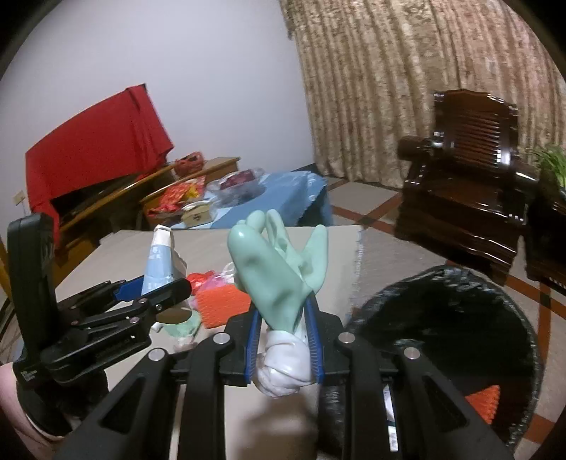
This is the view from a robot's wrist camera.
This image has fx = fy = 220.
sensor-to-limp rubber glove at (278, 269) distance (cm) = 10.7
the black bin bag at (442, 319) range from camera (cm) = 28.6
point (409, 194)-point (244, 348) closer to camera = point (244, 348)
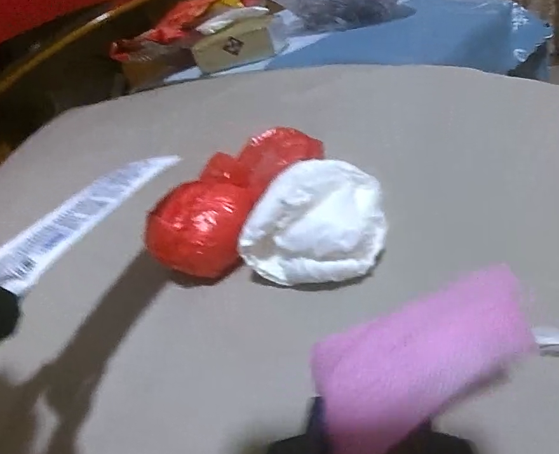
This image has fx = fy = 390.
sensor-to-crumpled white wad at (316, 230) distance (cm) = 15.6
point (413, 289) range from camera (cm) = 15.4
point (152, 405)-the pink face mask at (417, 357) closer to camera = pink face mask at (417, 357)
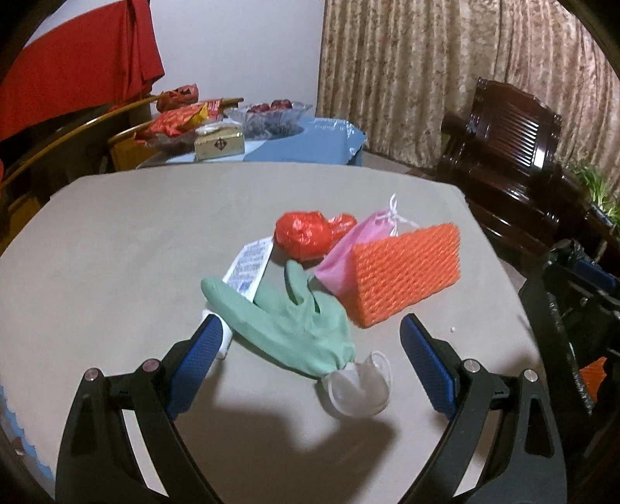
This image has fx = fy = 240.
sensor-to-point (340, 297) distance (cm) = 20.3
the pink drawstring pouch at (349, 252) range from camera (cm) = 19.3
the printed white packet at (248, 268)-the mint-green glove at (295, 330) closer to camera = mint-green glove
